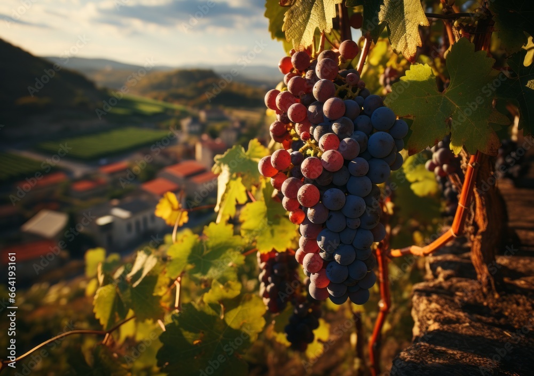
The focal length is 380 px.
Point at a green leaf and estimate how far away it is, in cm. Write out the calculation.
Location: (450, 103)
Edge pixels: (384, 101), (507, 118)
Size in pixels = √((507 − 384)² + (118 − 101)²) = 124 px
Real size ≈ 10.1 cm
Distance from the camera = focal length × real size / size in pixels = 380 × 10.1 / 124 = 31.0 cm
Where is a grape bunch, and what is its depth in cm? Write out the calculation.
Location: (333, 169)
Edge pixels: (324, 51), (344, 301)
Size in pixels = √((344 − 324)² + (301 − 51)²) = 251 px
Real size ≈ 20.3 cm
Distance from the camera = focal length × real size / size in pixels = 380 × 20.3 / 251 = 30.7 cm
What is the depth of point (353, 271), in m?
0.30
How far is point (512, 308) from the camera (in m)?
0.33
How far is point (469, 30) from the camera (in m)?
0.31
